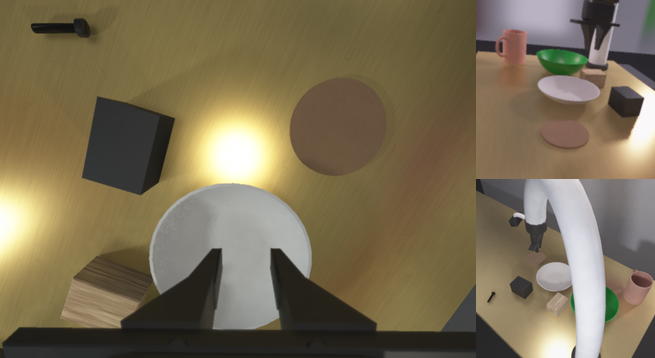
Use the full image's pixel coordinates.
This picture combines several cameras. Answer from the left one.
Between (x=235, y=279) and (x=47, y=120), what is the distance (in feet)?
0.825

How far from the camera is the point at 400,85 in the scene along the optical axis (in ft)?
0.785

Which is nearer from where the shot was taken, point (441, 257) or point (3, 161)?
point (3, 161)

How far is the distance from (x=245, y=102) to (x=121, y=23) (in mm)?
133

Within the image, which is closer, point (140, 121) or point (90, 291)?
point (140, 121)

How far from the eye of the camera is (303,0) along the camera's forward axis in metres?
0.225

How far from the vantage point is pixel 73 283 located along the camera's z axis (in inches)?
9.23

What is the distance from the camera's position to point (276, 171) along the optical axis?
0.256 meters

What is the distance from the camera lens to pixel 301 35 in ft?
0.756

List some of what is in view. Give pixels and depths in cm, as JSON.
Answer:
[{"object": "block", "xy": [126, 146], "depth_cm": 20.2}, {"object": "coaster", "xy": [338, 127], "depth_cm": 24.3}, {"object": "bolt", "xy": [64, 27], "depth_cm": 22.0}, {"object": "bowl", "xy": [242, 242], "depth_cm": 26.8}]

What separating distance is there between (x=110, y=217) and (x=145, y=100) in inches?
5.06

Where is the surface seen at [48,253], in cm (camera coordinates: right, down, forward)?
(-20.8, 8.1, 27.5)

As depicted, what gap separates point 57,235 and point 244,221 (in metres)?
0.202

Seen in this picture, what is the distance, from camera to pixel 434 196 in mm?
261

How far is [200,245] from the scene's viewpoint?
268 mm

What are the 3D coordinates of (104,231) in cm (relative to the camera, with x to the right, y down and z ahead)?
(-14.5, 5.6, 27.0)

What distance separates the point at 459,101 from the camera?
24.2 centimetres

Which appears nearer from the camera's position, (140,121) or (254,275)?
(140,121)
